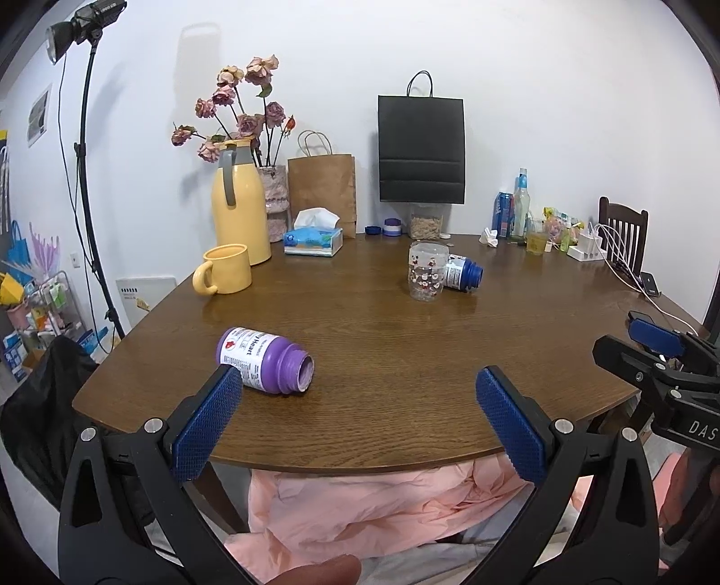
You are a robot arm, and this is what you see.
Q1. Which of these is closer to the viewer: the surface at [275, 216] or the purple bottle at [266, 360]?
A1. purple bottle at [266, 360]

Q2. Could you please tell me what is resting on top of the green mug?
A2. The mug is yellow, with nothing on top.

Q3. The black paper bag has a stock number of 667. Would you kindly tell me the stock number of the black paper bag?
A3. The stock number of the black paper bag is 667.

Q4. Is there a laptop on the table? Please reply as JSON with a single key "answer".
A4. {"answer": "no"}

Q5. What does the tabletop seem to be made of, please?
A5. The tabletop seems to be made of brown wood.

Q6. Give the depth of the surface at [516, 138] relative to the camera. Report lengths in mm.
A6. 767

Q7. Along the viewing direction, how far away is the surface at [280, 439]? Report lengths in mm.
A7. 225

